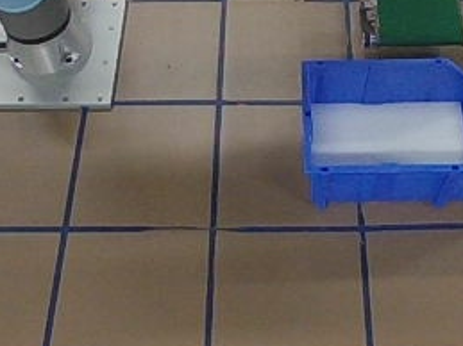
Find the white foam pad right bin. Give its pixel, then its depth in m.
(340, 132), 1.113 m
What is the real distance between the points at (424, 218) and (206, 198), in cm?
35.7
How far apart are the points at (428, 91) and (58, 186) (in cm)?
64.3
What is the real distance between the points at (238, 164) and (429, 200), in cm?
32.3
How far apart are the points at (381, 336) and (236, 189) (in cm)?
32.6
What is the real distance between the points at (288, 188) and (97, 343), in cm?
38.0
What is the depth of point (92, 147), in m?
1.141
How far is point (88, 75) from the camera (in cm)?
119.6
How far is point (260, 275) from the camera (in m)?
1.026
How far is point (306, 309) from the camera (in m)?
0.999
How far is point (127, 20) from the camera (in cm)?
126.5
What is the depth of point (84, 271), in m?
1.030
